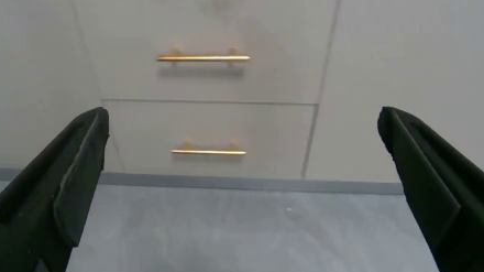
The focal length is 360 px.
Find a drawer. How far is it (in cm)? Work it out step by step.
Location: (266, 20)
Edges: (85, 41), (327, 43)
Size in the image = √((327 − 85)² + (43 − 41)²) = 242 px
Physical size ≈ 38.5 cm
Depth = focal length × physical size ÷ size in the image = 360 × 38.5 ÷ 242 = 57.3 cm
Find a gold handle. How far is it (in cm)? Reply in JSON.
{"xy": [175, 57], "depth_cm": 57.8}
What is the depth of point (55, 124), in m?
0.73
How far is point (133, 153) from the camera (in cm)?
76.2
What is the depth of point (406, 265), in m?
0.74
